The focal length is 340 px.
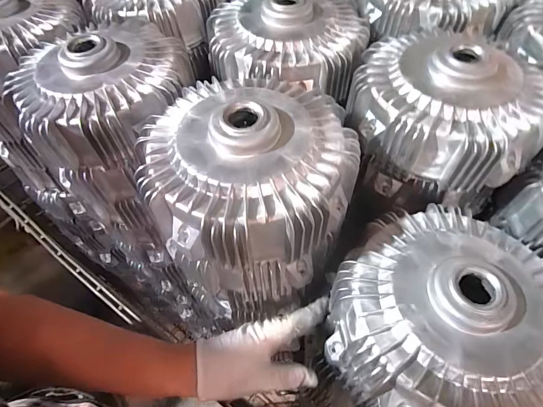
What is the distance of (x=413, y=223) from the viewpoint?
1.085 ft

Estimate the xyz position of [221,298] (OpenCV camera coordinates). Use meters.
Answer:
(-0.060, 0.113, 0.408)

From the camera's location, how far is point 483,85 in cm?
32.8

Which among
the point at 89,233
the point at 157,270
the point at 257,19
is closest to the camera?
the point at 257,19

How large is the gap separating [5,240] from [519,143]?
40.66 inches

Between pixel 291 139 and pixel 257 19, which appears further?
pixel 257 19

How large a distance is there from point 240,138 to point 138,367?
0.237m

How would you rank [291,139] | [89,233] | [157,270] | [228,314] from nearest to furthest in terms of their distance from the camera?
[291,139] → [228,314] → [157,270] → [89,233]

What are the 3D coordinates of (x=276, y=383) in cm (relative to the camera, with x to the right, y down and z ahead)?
(0.5, 16.9, 32.4)

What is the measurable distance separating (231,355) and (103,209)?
0.258m

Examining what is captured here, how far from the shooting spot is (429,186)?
0.362 meters

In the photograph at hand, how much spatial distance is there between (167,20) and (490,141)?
0.399 meters

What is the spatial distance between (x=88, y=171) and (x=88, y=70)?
10.6cm

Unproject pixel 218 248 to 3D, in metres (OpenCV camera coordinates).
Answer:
(-0.044, 0.037, 0.280)

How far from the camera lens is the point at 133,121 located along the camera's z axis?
1.136ft

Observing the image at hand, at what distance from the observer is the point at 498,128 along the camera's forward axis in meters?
0.310

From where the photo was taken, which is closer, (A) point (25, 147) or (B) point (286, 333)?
(B) point (286, 333)

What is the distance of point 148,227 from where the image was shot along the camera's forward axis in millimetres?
477

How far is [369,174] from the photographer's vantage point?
16.05 inches

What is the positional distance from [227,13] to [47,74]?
0.216 m

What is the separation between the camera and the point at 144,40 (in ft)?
1.268

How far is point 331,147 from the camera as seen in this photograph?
292 millimetres

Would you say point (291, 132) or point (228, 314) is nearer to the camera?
point (291, 132)
